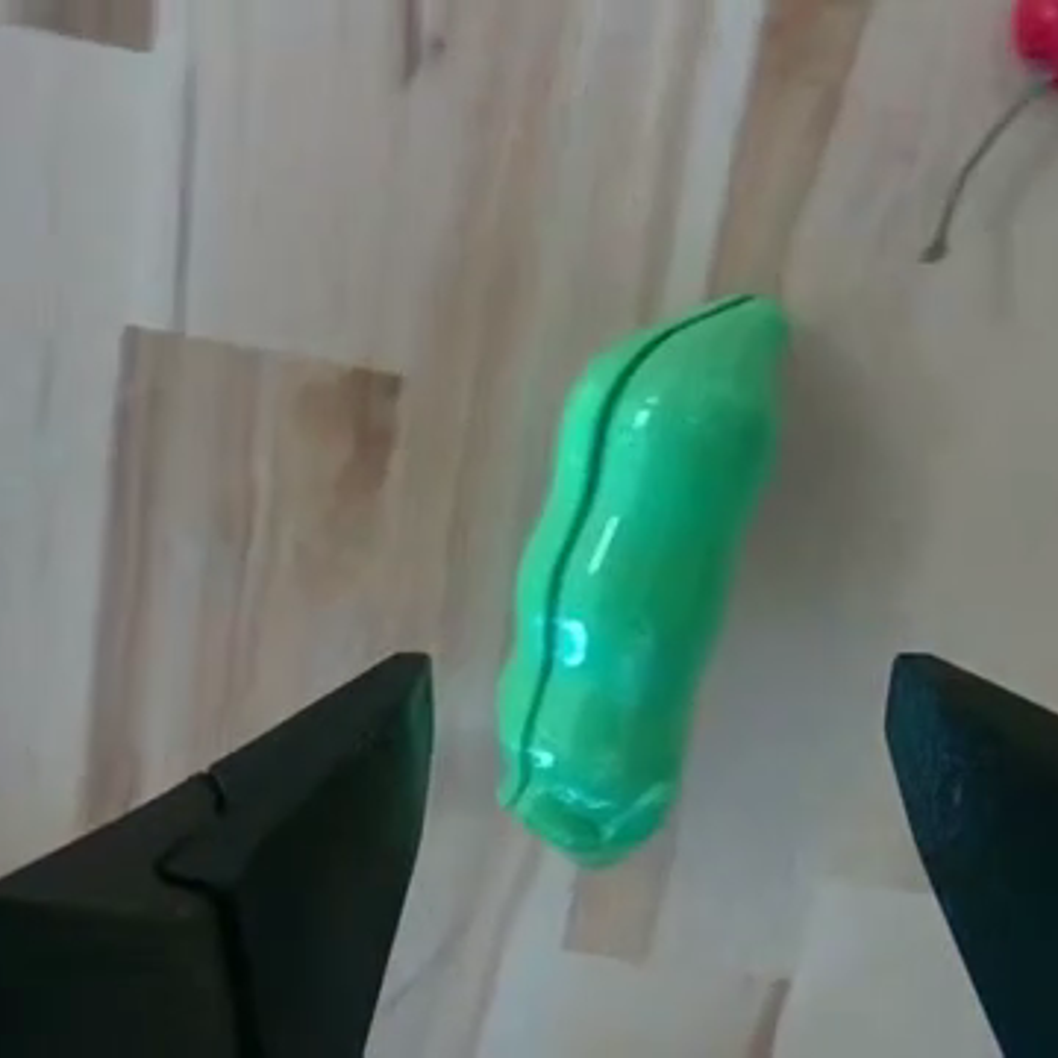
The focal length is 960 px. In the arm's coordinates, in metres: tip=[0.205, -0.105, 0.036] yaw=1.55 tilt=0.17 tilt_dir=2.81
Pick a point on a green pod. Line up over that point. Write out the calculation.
Green pod: pixel (645, 574)
Where the gripper would land: (657, 636)
Gap right in the image ≈ -0.002 m
Gap up in the image ≈ 0.009 m
Image right, in the arm's axes = (cos(yaw), sin(yaw)) = (cos(1.55), sin(1.55)) = (0.021, 1.000)
Image up, in the arm's axes = (-sin(yaw), cos(yaw)) = (-1.000, 0.021)
Move = gap right · image right + gap up · image up = -0.002 · (0.021, 1.000) + 0.009 · (-1.000, 0.021) = (-0.009, -0.002) m
Target = tip + move = (0.205, -0.105) + (-0.009, -0.002) = (0.196, -0.107) m
Distance to move = √((-0.009)² + (-0.002)²) = 0.009 m
Lined up before moving (within 0.02 m)? 0.009 < 0.02, so yes
